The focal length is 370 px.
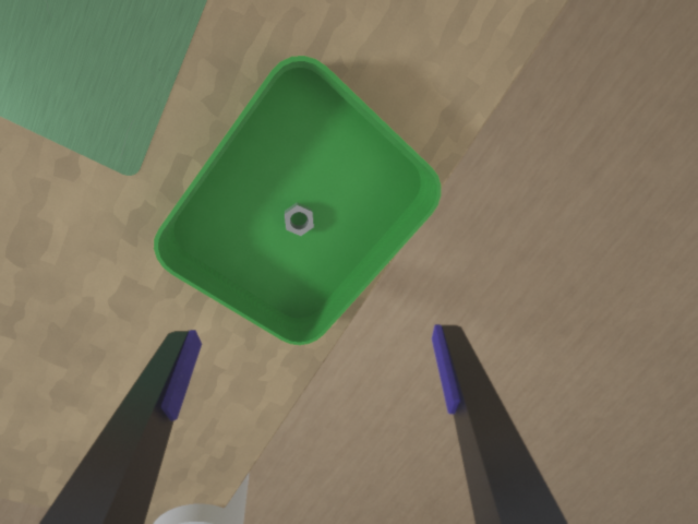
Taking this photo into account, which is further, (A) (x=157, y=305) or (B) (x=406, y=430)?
(B) (x=406, y=430)

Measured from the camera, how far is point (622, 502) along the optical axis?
2057 millimetres

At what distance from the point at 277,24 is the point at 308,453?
167.1 cm

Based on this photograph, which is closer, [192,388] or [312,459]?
[192,388]

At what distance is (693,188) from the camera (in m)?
1.370

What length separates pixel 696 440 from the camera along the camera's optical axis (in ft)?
6.371

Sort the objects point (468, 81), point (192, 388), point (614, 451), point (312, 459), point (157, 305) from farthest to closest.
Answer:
1. point (614, 451)
2. point (312, 459)
3. point (192, 388)
4. point (157, 305)
5. point (468, 81)

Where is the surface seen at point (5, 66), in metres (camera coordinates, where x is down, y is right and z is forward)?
(-0.113, -0.198, 0.216)

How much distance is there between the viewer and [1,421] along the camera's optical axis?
0.302 meters

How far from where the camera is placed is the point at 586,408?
173.2 centimetres

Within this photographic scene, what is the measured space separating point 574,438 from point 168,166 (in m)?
2.164

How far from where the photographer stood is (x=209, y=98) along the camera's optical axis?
0.237m

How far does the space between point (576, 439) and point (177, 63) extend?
2.210m

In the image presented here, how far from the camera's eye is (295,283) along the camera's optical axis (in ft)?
0.950

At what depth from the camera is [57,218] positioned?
25.1cm

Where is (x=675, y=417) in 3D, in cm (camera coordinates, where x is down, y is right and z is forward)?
(77.0, 161.8, 184.8)

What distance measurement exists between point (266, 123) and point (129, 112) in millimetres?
84
